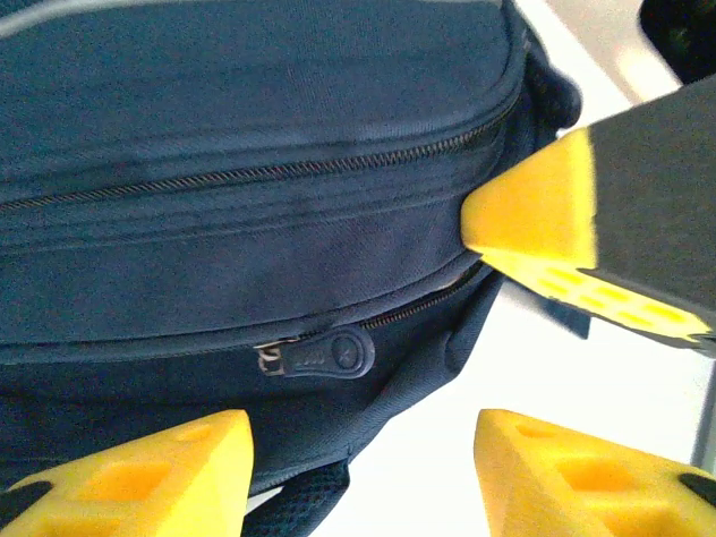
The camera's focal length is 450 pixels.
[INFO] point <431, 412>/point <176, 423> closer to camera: point <176, 423>
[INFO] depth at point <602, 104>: 0.41 m
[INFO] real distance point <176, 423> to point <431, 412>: 0.16 m
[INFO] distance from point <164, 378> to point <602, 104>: 0.43 m
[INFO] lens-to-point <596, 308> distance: 0.13 m
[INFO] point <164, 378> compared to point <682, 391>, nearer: point <164, 378>
